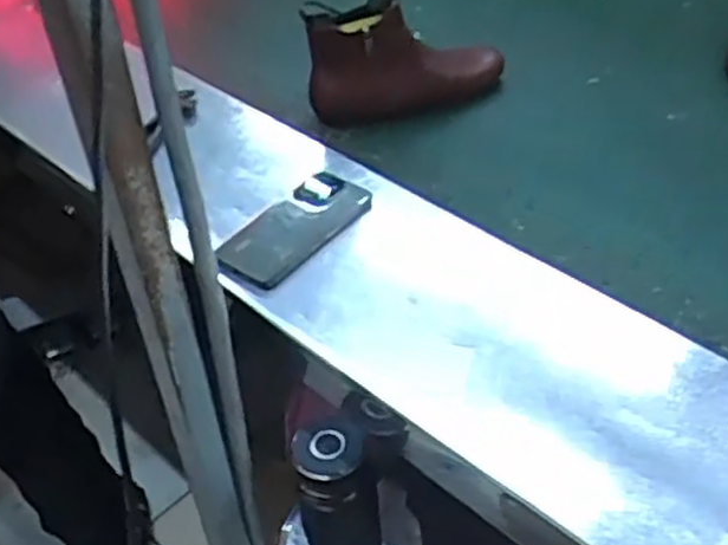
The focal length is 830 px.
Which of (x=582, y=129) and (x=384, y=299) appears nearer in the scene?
(x=384, y=299)

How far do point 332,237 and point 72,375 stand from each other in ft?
3.31

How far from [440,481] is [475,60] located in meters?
0.56

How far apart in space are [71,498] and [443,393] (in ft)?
2.35

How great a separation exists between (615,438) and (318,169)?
17.58 inches

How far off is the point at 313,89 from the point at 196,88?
0.15 metres

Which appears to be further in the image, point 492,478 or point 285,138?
point 285,138

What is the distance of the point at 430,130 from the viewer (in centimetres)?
106.2

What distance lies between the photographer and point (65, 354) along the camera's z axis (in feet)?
5.75

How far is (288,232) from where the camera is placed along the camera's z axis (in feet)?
2.78

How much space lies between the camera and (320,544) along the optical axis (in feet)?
2.81

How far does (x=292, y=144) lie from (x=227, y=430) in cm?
38.3

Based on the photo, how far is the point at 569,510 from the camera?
2.005ft

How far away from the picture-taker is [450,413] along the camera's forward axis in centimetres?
68.3

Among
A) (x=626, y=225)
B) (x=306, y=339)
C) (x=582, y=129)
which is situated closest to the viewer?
(x=306, y=339)

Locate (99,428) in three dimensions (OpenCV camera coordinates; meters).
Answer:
(-0.545, 0.322, 1.669)

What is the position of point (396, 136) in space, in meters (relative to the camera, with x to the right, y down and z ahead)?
(0.041, -0.172, 1.068)

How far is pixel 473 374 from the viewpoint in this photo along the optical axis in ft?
2.35

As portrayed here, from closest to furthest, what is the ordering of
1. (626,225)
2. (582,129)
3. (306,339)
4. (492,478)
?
(492,478) → (306,339) → (626,225) → (582,129)

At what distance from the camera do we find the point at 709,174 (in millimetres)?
914

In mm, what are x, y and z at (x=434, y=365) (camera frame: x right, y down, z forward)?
(61, 81, 717)

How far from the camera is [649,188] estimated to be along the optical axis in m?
0.94

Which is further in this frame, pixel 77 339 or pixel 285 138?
pixel 77 339
